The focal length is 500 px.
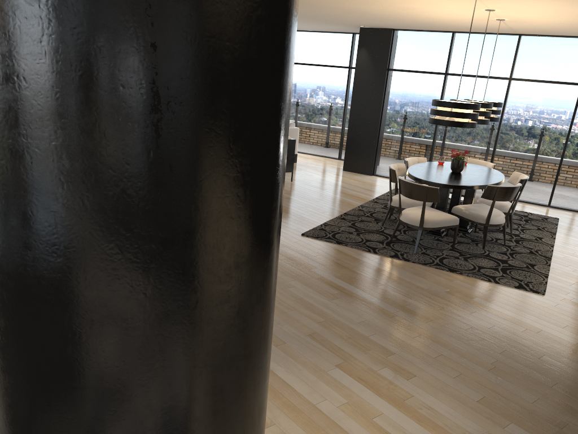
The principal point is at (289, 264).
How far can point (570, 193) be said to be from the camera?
8.57m

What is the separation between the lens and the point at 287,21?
1.03 meters

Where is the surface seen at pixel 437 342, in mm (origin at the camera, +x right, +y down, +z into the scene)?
(1145, 595, 3836)

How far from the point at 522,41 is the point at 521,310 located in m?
5.90

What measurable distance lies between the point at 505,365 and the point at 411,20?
244 inches

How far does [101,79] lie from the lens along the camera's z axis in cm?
91

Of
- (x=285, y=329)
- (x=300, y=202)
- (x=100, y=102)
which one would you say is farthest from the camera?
(x=300, y=202)

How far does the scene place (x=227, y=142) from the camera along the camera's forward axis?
1.02m

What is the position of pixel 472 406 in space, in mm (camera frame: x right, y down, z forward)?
(1144, 878, 3101)

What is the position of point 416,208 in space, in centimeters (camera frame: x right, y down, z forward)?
(154, -68, 599)

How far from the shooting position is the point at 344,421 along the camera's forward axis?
286 centimetres

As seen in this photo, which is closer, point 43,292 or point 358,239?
point 43,292

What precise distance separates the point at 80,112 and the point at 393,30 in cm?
952

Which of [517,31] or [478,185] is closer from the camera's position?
[478,185]

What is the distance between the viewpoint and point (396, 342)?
3.78 m

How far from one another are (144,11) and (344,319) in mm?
3376

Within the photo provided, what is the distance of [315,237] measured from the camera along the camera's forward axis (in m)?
6.00

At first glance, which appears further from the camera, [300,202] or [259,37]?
[300,202]

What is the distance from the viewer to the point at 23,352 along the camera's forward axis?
114 cm

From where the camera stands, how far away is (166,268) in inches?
42.0

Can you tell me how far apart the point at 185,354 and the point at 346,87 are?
1098 centimetres

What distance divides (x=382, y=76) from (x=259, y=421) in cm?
925

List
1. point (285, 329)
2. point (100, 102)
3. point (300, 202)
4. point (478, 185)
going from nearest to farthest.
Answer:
1. point (100, 102)
2. point (285, 329)
3. point (478, 185)
4. point (300, 202)
